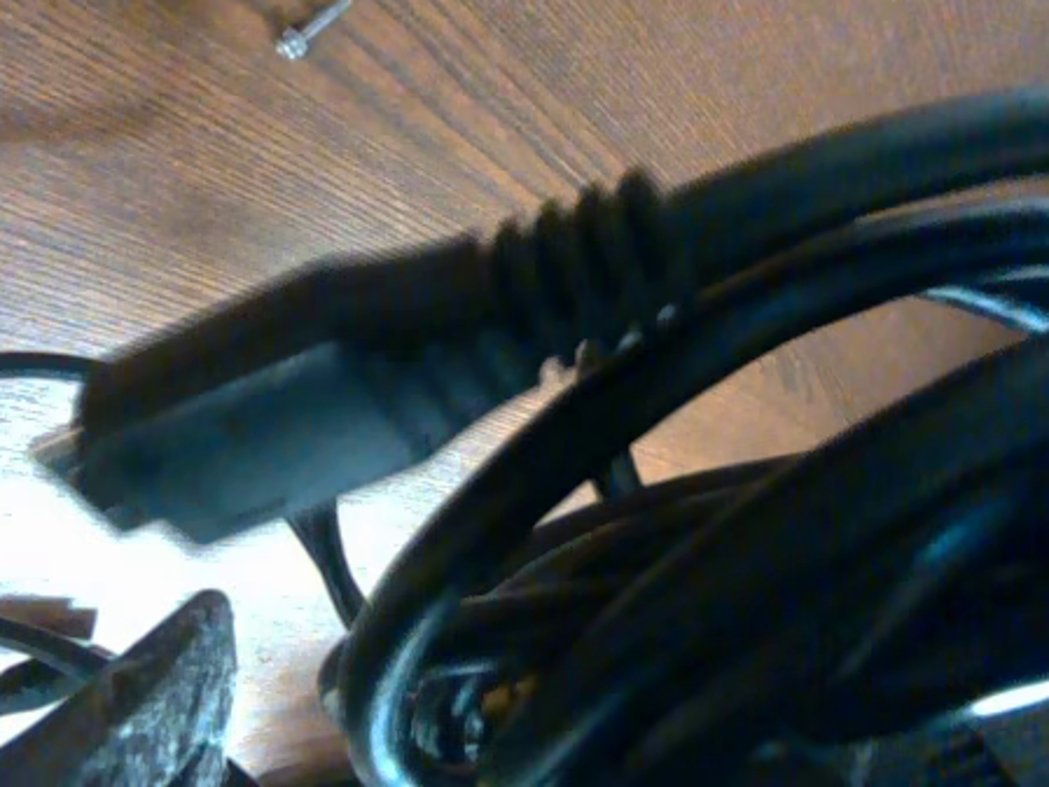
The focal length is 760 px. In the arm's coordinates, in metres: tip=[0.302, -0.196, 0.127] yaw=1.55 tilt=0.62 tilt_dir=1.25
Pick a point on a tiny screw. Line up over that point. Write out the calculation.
Tiny screw: at (300, 36)
Going straight down, the gripper lands at: (107, 225)
Error right in the image ~ 0.055 m
Error up in the image ~ 0.039 m
Image right, in the arm's axes = (cos(yaw), sin(yaw)) = (cos(1.55), sin(1.55)) = (0.021, 1.000)
Image up, in the arm's axes = (-sin(yaw), cos(yaw)) = (-1.000, 0.021)
Move = error right * image right + error up * image up = 0.055 * (0.021, 1.000) + 0.039 * (-1.000, 0.021) = (-0.038, 0.056) m
Target = tip + move = (0.302, -0.196) + (-0.038, 0.056) = (0.264, -0.140) m
Length of the move = sqrt((-0.038)**2 + 0.056**2) = 0.068 m
Lined up before moving (within 0.02 m)? 0.068 >= 0.02, so no
